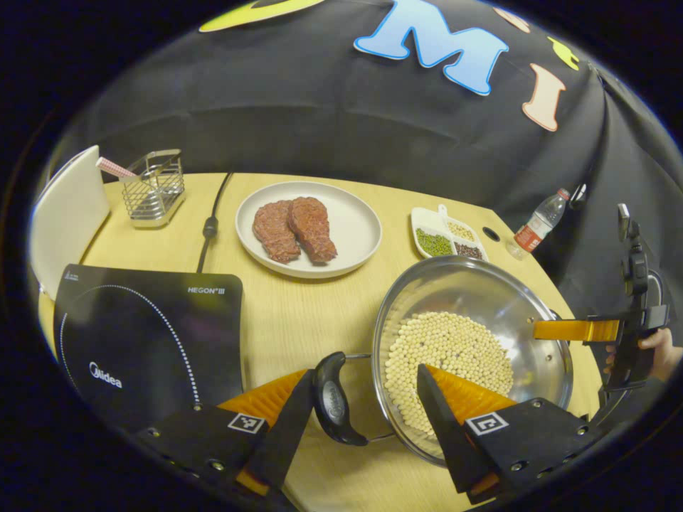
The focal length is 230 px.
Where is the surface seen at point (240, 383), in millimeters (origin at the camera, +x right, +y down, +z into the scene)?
(-78, 104, 130)

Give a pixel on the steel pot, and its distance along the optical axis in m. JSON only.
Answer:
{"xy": [472, 340], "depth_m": 0.233}

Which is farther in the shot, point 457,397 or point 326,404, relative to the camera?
point 326,404

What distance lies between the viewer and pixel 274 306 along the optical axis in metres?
0.238

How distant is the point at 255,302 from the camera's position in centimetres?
23.6

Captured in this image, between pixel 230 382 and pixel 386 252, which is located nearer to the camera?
pixel 230 382

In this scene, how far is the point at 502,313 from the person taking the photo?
247 mm

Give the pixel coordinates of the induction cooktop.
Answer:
(141, 340)

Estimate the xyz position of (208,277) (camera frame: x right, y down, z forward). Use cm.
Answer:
(-12.4, 2.1, 18.6)

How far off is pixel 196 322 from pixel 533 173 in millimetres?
979

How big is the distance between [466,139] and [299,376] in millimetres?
665

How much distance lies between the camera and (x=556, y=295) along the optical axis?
1.269 ft

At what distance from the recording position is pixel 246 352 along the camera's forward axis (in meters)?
0.190

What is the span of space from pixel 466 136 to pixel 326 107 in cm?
37.1

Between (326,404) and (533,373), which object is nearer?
(326,404)

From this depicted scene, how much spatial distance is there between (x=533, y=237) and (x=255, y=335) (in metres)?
0.593

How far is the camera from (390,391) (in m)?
0.169

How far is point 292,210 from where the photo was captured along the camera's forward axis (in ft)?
1.002

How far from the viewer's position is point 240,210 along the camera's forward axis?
0.303 metres
